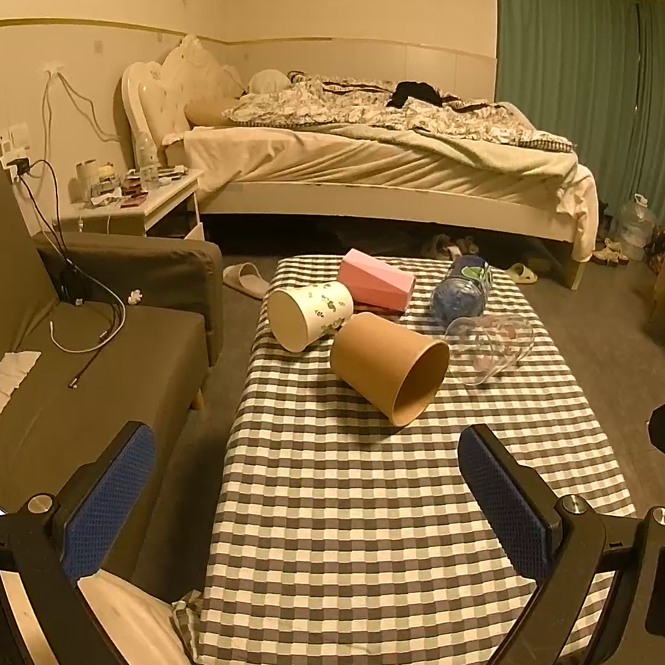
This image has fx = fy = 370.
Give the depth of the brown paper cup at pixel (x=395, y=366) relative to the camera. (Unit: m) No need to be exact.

0.30 meters

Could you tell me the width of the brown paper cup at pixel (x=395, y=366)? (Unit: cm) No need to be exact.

8 centimeters

